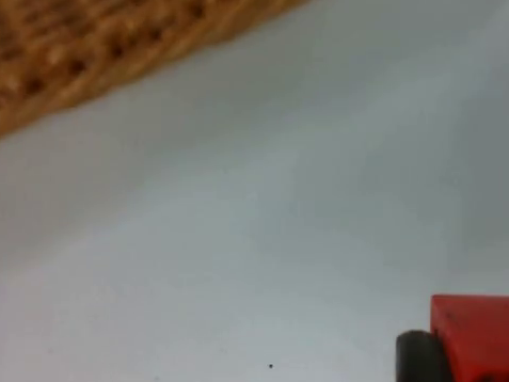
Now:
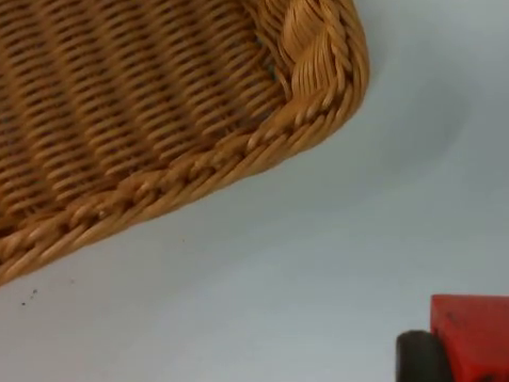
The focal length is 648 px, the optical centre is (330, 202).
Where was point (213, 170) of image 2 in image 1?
[157, 33]
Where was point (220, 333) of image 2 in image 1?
[187, 260]
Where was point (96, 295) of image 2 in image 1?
[24, 209]
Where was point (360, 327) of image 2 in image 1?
[368, 254]
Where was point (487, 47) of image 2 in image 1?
out of view
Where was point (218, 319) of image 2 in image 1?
[183, 243]
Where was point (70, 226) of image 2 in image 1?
out of view
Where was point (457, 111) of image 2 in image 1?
out of view
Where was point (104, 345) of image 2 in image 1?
[36, 274]
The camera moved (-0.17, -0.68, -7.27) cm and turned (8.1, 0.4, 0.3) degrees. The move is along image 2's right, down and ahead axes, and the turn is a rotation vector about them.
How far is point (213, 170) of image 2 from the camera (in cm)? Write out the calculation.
Match in image 1: (157, 33)
Lens distortion: small
Corrected for the turn = (157, 33) rotated by (-8.1, -0.4, -0.3) degrees = (156, 129)
Parallax in x = 156 - 213 = -57 px
Pixels from centre = 156 - 330 = -174 px
Depth = (focal length * move right - pixels from centre * move ahead) / parallax = (648 * (-0.17) - (-174) * (-7.27)) / (-57) = (-110.16 - 1264.98) / (-57) = -1375.14 / (-57) = 24.1 cm
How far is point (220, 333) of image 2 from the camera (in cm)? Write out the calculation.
Match in image 1: (187, 260)
Lens distortion: small
Corrected for the turn = (187, 260) rotated by (-8.1, -0.4, -0.3) degrees = (179, 355)
Parallax in x = 179 - 220 = -41 px
Pixels from centre = 179 - 330 = -151 px
Depth = (focal length * move right - pixels from centre * move ahead) / parallax = (648 * (-0.17) - (-151) * (-7.27)) / (-41) = (-110.16 - 1097.77) / (-41) = -1207.93 / (-41) = 29.5 cm
